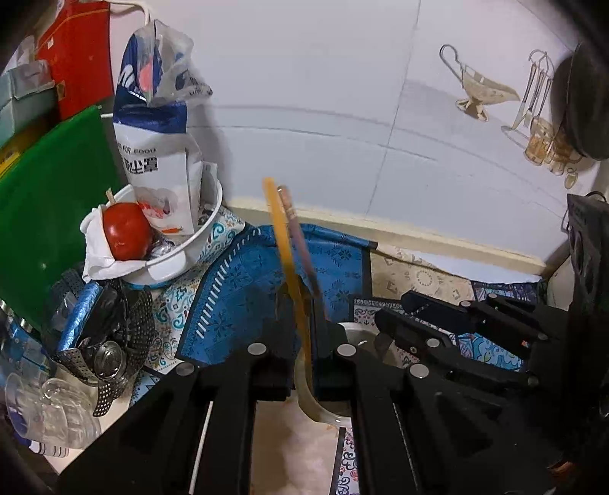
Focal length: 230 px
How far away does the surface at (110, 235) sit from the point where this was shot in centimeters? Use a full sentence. The z-distance from the camera to the surface at (110, 235) is 19.1 cm.
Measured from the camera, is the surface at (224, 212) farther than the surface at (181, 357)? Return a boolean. true
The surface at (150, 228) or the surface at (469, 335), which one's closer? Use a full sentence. Depth-wise, of the surface at (469, 335) and the surface at (150, 228), the nearer is the surface at (150, 228).
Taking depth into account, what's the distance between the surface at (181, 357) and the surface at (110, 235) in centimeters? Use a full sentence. The 3D distance between the surface at (181, 357) and the surface at (110, 235) comes to 16.8 cm.
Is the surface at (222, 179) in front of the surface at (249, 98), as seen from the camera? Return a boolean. false
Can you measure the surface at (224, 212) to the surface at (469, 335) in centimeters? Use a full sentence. The segment joining the surface at (224, 212) and the surface at (469, 335) has a length of 41.1 cm.
